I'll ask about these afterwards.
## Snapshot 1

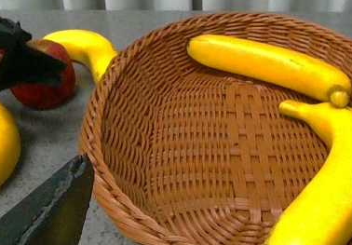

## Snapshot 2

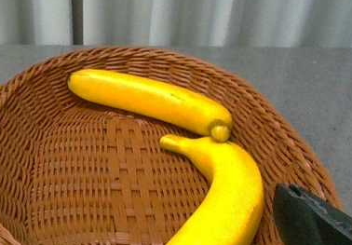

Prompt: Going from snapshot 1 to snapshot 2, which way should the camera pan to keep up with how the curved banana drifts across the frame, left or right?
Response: Left

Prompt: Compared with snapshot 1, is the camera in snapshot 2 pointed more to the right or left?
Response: Right

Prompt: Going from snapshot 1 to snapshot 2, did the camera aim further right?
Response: Yes

